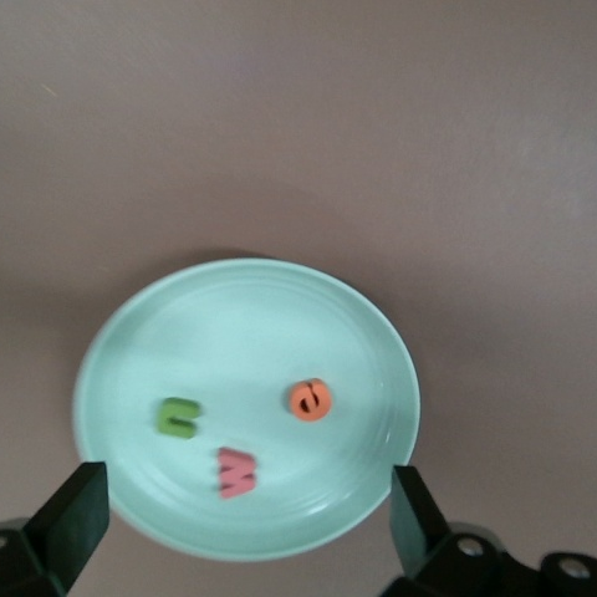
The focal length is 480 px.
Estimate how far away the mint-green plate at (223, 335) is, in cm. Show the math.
Physical size ≈ 19.8 cm
Opposite edges: (75, 409), (418, 409)
Size in the image = 418 − 75 = 343 px
Distance = focal length × physical size ÷ size in the image = 480 × 19.8 ÷ 343 = 27.7 cm
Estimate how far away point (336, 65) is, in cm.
25.0
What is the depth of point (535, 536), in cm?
35.3
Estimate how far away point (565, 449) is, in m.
0.33
